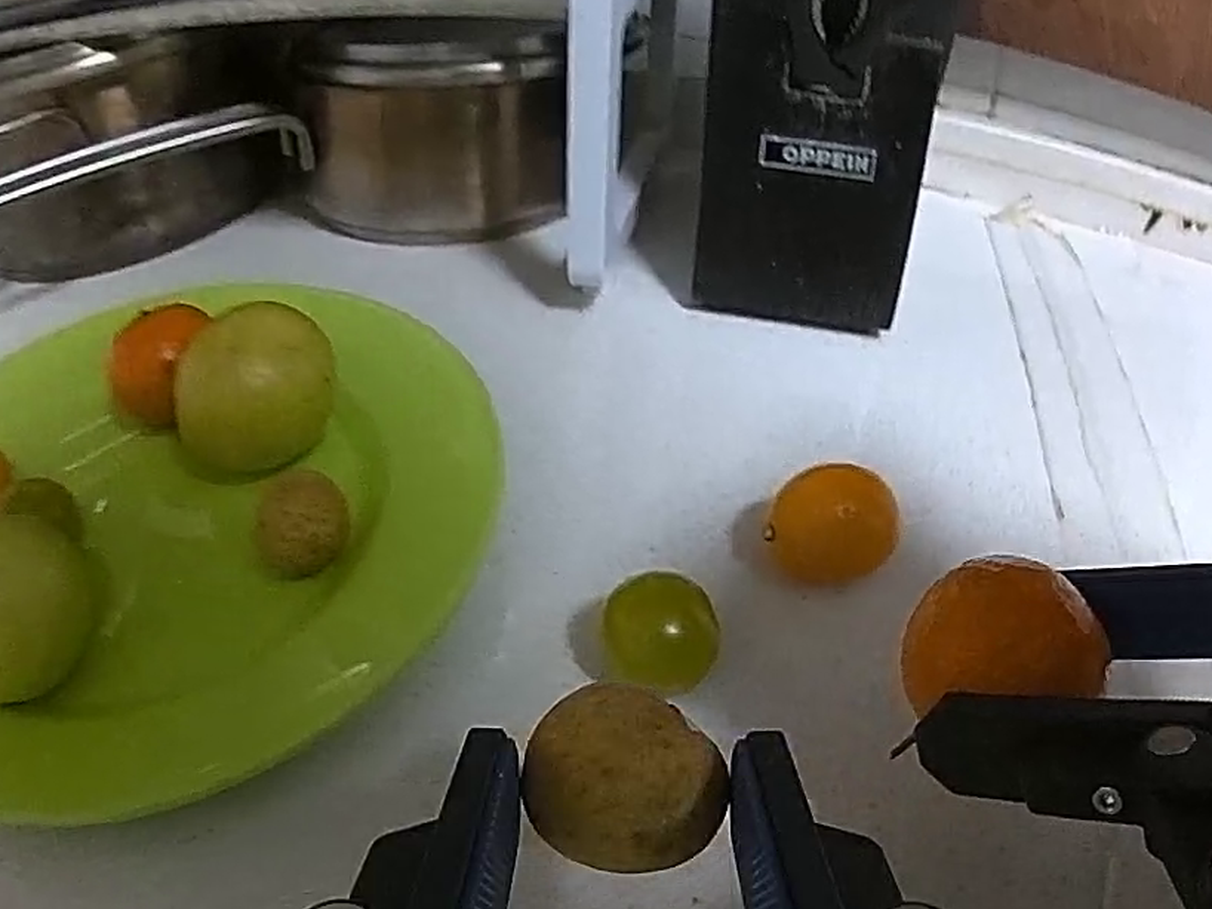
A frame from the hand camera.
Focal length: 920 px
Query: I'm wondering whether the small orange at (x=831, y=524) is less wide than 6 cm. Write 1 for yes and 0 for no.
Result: 1
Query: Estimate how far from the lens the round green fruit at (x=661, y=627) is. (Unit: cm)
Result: 20.8 cm
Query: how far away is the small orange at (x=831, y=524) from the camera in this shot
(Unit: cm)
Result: 23.5 cm
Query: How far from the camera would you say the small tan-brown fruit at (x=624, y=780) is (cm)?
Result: 11.8 cm
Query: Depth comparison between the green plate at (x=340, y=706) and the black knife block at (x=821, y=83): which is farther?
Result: The black knife block
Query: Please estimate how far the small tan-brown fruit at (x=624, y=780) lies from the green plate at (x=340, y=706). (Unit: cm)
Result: 9.9 cm
